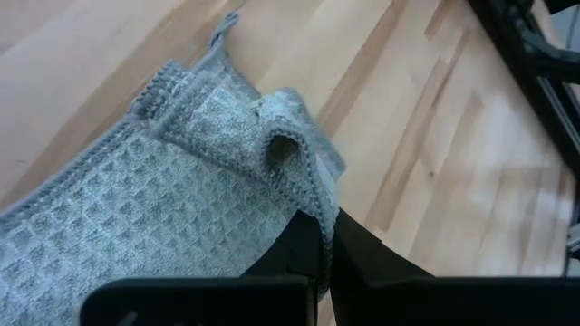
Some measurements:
does the spot at pixel (x=465, y=173) sit further than 200 mm away from the lens
Yes

Let me know the depth of the spot at pixel (x=405, y=47). I need it in millimetres.
Approximately 258 mm

Depth order question: does the spot at pixel (x=118, y=311) come after the small loop tag @ (x=227, y=25) going away from the camera?
No

Depth estimate for the spot at pixel (x=110, y=308), please. I need it in millimetres.
Approximately 37 mm

The small loop tag @ (x=227, y=25) is how far from the spot at pixel (x=110, y=308) (millimetres)?
Approximately 168 mm

